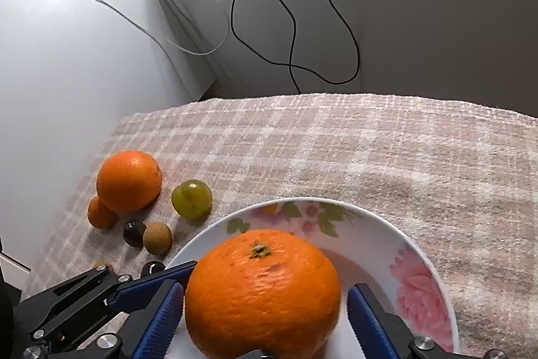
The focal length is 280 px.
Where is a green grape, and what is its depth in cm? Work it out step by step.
Pixel: (192, 198)
Endpoints: (181, 183), (205, 217)
Apparent size = sqrt((205 - 181)^2 + (217 - 183)^2) = 42 px
Real size: about 3.5 cm
Depth = focal length * real size / apparent size = 280 * 3.5 / 42 = 23.3 cm
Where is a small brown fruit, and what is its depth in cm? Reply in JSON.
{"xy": [158, 238], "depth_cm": 22.2}
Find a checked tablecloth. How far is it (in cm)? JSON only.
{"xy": [488, 199], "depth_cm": 13.9}
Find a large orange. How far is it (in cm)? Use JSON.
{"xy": [261, 299], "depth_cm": 10.4}
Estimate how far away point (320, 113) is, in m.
0.245
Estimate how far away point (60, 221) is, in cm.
37.2
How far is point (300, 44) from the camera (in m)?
0.473
